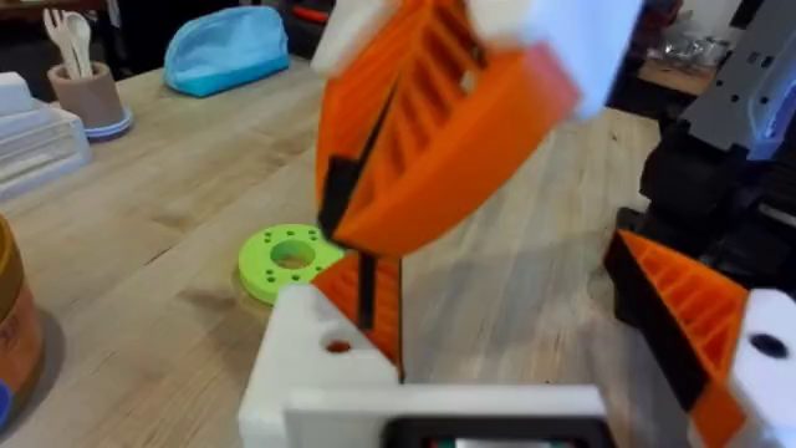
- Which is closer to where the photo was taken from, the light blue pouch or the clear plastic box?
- the clear plastic box
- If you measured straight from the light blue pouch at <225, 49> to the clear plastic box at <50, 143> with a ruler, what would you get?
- 29.6 centimeters
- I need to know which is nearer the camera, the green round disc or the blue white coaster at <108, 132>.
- the green round disc
